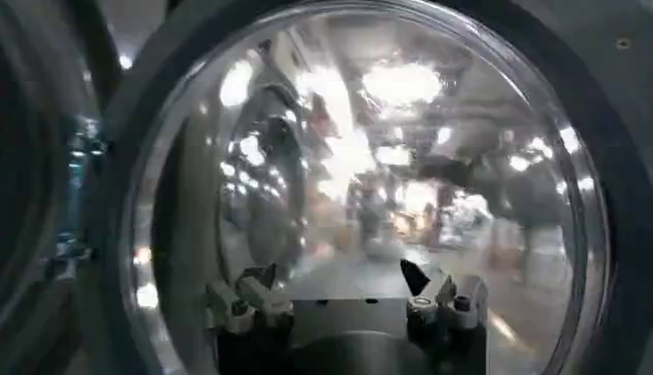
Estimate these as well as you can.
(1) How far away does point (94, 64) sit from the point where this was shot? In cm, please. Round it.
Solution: Approximately 35 centimeters.
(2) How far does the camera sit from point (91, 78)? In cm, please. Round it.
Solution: Approximately 35 centimeters.
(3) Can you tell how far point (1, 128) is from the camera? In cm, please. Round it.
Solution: Approximately 30 centimeters.
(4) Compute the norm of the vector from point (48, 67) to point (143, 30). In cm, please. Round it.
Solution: Approximately 13 centimeters.
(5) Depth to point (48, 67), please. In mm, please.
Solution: Approximately 313 millimeters.
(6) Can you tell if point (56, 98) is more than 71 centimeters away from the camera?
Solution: No.
